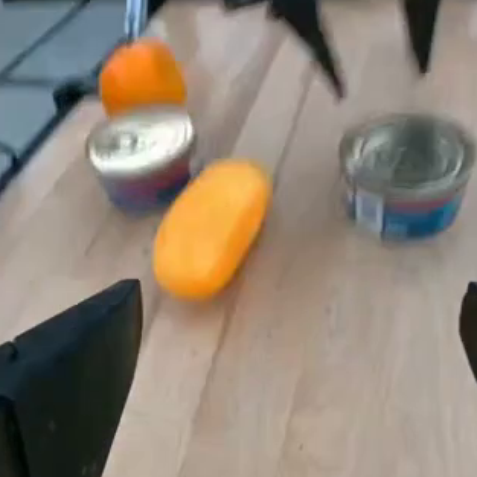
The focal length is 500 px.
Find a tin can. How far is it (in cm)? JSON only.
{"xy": [409, 151], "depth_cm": 31.5}
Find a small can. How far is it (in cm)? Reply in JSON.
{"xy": [142, 145], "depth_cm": 36.8}
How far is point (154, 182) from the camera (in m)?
0.351
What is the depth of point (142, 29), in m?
0.601
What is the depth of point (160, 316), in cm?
30.8
